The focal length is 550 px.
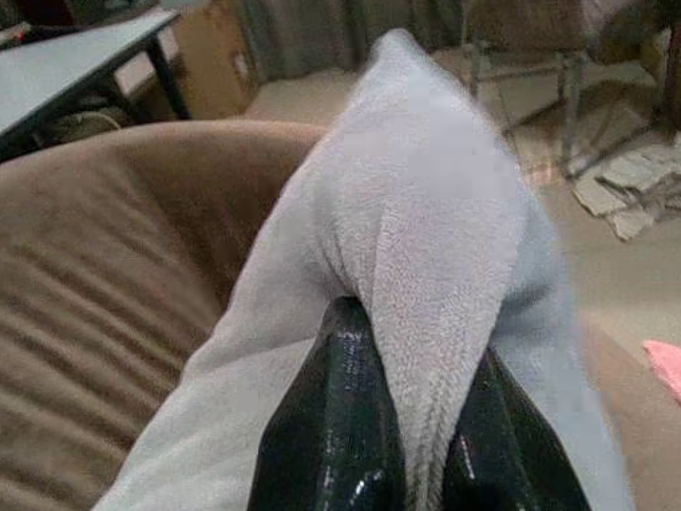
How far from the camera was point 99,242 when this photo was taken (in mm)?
531

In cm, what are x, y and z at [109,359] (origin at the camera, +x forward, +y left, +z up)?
(49.2, 20.7, -9.3)

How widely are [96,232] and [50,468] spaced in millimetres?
220

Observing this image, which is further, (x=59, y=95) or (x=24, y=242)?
(x=59, y=95)

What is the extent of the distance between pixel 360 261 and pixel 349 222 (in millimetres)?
10

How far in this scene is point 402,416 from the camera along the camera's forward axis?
66mm

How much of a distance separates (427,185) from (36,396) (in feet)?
1.46

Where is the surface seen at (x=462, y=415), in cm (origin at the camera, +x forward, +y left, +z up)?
(6.3, -1.4, -1.9)

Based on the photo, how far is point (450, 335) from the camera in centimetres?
6.9

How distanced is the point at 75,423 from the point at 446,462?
46.2 cm

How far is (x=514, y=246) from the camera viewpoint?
8.1 cm

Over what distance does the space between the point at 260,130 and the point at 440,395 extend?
1.993 ft

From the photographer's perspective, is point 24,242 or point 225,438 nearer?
point 225,438

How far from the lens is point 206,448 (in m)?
0.12

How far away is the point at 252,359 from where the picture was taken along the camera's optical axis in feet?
0.43

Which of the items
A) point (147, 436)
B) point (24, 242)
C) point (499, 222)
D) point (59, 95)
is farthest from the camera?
point (59, 95)

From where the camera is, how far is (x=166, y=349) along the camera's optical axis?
1.779 feet

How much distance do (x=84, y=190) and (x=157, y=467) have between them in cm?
49.0

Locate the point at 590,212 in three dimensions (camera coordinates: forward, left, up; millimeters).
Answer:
(1312, -603, 105)

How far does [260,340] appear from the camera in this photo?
5.22 inches

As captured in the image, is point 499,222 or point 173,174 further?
point 173,174

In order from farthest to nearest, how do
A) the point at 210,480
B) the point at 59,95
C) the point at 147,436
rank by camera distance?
the point at 59,95, the point at 147,436, the point at 210,480

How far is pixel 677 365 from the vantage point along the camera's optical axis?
0.60 meters
